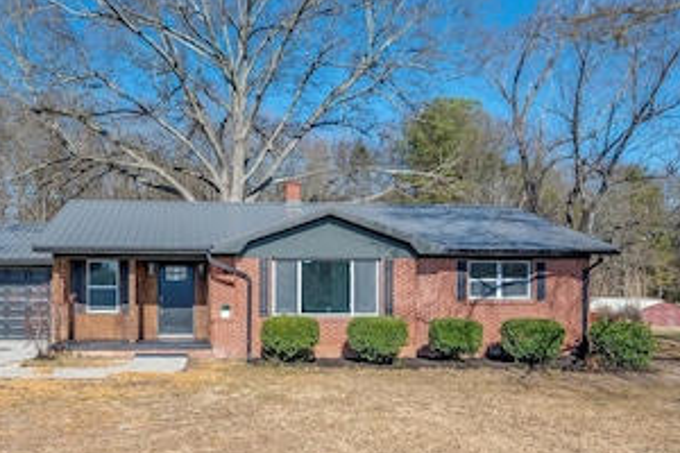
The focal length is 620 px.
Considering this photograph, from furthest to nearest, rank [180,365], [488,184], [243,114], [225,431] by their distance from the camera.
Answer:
[488,184] > [243,114] > [180,365] > [225,431]

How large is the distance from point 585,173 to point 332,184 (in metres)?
10.4

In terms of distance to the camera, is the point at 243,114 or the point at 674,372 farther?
the point at 243,114

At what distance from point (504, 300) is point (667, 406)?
489 cm

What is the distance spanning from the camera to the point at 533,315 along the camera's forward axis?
583 inches

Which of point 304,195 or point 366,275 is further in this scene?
point 304,195

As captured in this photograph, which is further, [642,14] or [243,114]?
[243,114]

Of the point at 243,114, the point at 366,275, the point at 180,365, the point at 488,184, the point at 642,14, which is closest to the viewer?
the point at 642,14

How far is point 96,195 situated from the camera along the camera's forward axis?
30.5 meters

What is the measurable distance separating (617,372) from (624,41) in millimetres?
6876

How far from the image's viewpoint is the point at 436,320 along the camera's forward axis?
45.8ft

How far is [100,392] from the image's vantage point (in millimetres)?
9066

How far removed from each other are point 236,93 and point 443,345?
15.2 meters

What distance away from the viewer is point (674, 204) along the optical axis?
37.8m

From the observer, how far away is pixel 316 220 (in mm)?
13785

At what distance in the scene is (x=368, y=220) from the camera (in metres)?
14.0

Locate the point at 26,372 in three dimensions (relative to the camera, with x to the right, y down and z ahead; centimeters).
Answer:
(-580, 269, 1053)

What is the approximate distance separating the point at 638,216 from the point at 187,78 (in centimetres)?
2360

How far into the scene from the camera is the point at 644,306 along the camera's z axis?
110 ft

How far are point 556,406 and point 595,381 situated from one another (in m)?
2.97

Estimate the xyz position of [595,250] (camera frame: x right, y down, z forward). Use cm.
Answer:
(534, 60, 1476)

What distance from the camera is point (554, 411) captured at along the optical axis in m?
9.43

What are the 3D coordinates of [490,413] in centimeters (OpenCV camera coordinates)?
(203, 265, 908)
